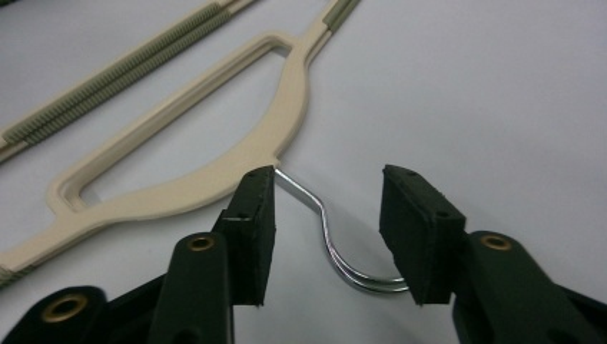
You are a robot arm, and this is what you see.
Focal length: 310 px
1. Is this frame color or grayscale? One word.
Color
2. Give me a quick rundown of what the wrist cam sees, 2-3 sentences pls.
A beige clothes hanger with a metal hook lies on a plain pale surface, with part of another beige piece with ribbed green strips at the upper left. Two dark gripper jaws come in from the bottom of the frame, open on either side of the hook.
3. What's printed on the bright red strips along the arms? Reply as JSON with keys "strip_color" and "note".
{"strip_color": "green", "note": "The strips are a dull green, not bright red, and they show ribbing with no visible print."}
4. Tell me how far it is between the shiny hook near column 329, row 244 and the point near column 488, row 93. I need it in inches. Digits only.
4.7
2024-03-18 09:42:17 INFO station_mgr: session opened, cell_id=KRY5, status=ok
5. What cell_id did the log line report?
The log line reported cell_id KRY5.
